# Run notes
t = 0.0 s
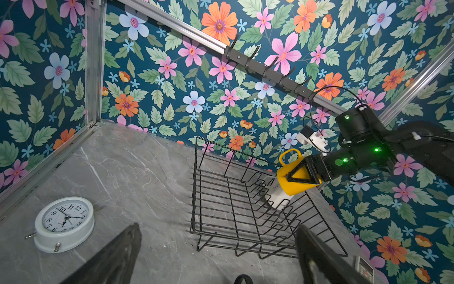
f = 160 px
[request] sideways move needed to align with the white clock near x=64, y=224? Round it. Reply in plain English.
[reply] The sideways correction needed to align the end effector with the white clock near x=64, y=224 is 28 centimeters to the left.
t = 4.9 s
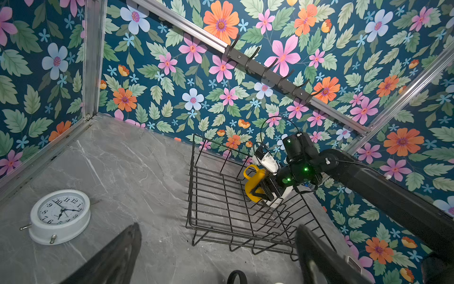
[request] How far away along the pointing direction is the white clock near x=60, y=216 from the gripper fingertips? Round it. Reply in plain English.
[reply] The white clock near x=60, y=216 lies ahead of the gripper tips, along the gripper axis, by 15 centimeters.
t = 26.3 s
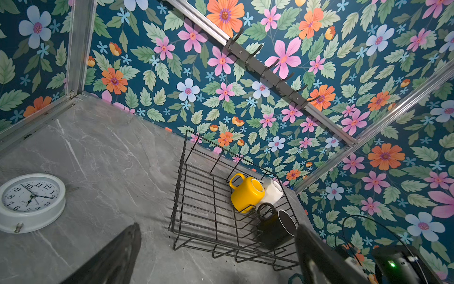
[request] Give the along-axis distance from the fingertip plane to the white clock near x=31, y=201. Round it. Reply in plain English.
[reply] Along the tool axis, the white clock near x=31, y=201 sits beyond the tool tip by 14 centimeters.
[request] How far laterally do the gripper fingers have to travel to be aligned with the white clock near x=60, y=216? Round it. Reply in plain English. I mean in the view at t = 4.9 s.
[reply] The off-center distance of the white clock near x=60, y=216 from the gripper centerline is 29 centimeters to the left.
